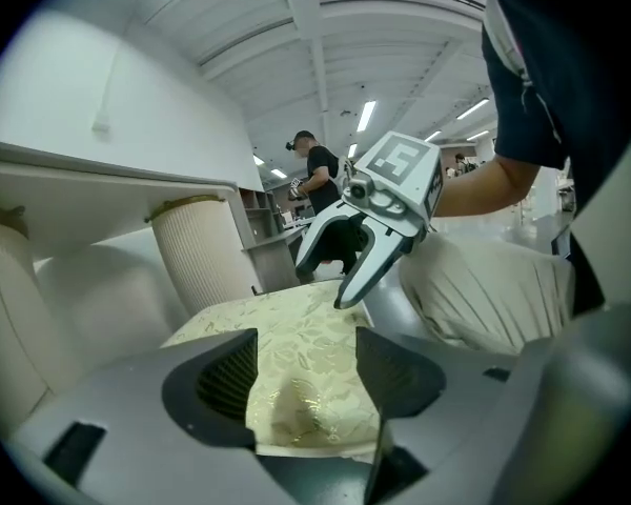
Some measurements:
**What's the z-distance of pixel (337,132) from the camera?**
3733 millimeters.

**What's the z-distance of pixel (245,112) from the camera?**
2043 millimeters.

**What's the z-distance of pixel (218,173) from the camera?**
1190 millimeters.

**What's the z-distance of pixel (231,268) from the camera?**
554 millimeters.

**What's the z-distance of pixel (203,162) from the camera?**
1013 millimeters.

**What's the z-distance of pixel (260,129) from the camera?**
2736 millimeters.

